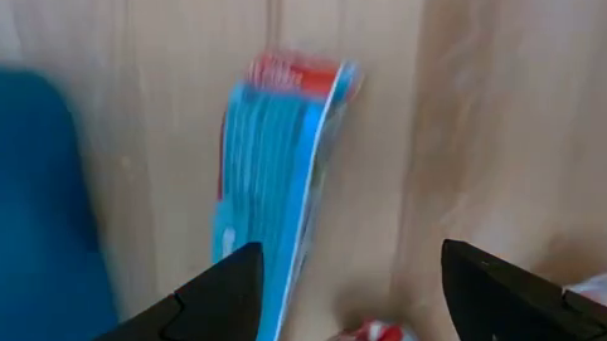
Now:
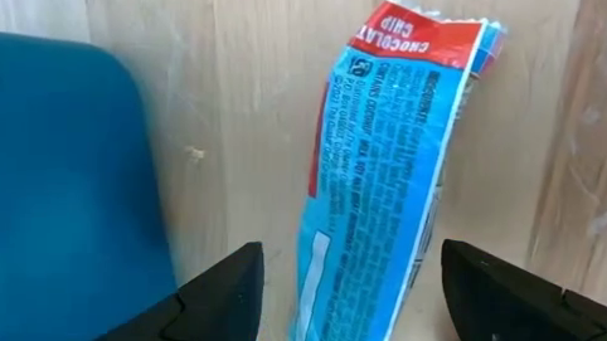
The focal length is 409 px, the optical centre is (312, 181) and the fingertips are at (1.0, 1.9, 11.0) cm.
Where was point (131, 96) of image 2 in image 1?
[63, 114]
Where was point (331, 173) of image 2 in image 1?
[233, 179]
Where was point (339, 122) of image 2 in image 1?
[236, 139]
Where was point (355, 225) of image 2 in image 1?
[254, 220]
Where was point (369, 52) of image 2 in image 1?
[257, 86]
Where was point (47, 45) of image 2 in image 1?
out of view
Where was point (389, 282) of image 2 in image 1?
[281, 263]
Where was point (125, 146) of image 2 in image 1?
[57, 157]
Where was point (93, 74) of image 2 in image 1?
[27, 97]
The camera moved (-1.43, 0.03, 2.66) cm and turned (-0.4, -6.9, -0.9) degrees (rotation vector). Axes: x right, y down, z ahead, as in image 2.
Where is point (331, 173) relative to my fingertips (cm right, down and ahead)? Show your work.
Match in image 1: (233, 179)
Lens distortion: small
Corrected for the turn = (233, 179) rotated by (0.4, 6.9, 0.9) degrees = (283, 175)
Disparity in x = 283 - 331 = -48 px
Pixels from centre = 283 - 312 = -29 px
Depth = (focal length * move right - pixels from centre * move ahead) / disparity = (409 * (-1.43) - (-29) * 2.66) / (-48) = (-584.87 - (-77.14)) / (-48) = -507.73 / (-48) = 10.6 cm
Right of the camera = (x - centre x) * depth / focal length = (331 - 312) * 10.6 / 409 = 0.5 cm
Down from the camera = (y - centre y) * depth / focal length = (173 - 181) * 10.6 / 409 = -0.2 cm
From the fingertips = (right, down, depth) - fingertips = (0.5, -0.2, 10.6) - (1.0, 1.9, 11.0) = (-0.5, -2.1, -0.4) cm
Between the fingers? no
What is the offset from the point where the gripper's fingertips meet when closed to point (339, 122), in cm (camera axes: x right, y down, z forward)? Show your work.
Match in image 1: (236, 139)
Lens distortion: small
Corrected for the turn = (236, 139) rotated by (0.4, 6.9, 0.9) degrees = (287, 136)
Disparity in x = 287 - 339 = -52 px
Pixels from centre = 287 - 312 = -25 px
Depth = (focal length * move right - pixels from centre * move ahead) / disparity = (409 * (-1.43) - (-25) * 2.66) / (-52) = (-584.87 - (-66.5)) / (-52) = -518.37 / (-52) = 10.0 cm
Right of the camera = (x - centre x) * depth / focal length = (339 - 312) * 10.0 / 409 = 0.7 cm
Down from the camera = (y - centre y) * depth / focal length = (122 - 181) * 10.0 / 409 = -1.4 cm
From the fingertips = (right, down, depth) - fingertips = (0.7, -1.4, 10.0) - (1.0, 1.9, 11.0) = (-0.3, -3.3, -1.0) cm
Between the fingers? no
